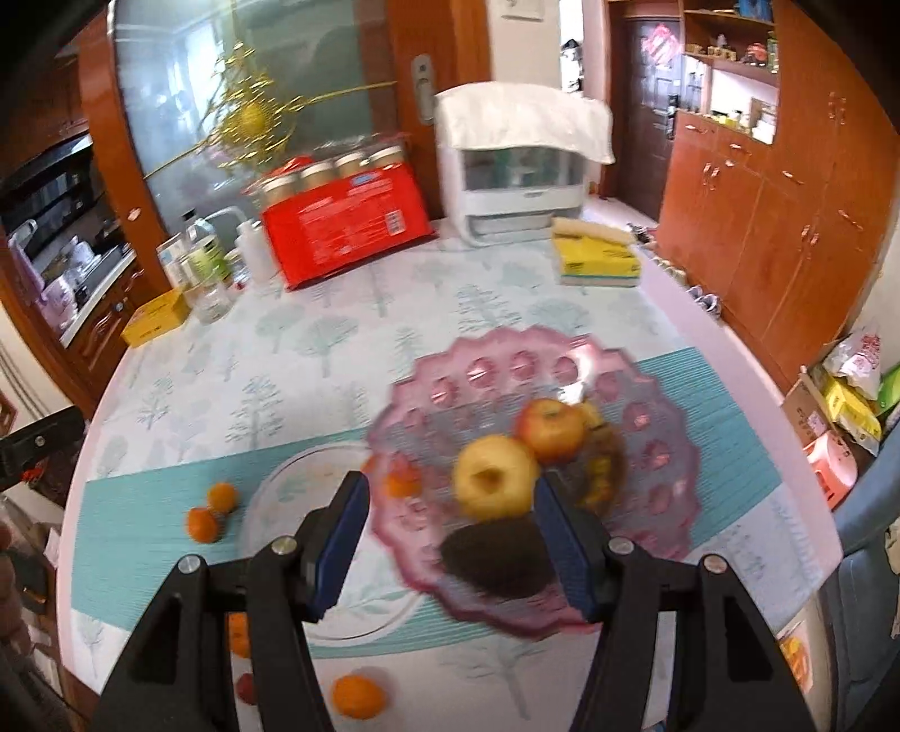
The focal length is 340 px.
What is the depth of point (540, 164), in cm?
48.4
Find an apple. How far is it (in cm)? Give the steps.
Position in the image: (495, 471)
Endpoints: (452, 482), (539, 470)
Apparent size = √((539 − 452)² + (482 − 470)²) = 88 px
Real size ≈ 6.7 cm
Distance from the camera = focal length × real size / apparent size = 340 × 6.7 / 88 = 25.9 cm
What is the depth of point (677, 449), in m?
0.24
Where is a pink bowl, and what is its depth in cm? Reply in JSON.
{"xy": [467, 392], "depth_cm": 33.2}
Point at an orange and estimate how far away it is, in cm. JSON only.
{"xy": [201, 525], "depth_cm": 25.6}
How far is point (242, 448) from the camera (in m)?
0.35
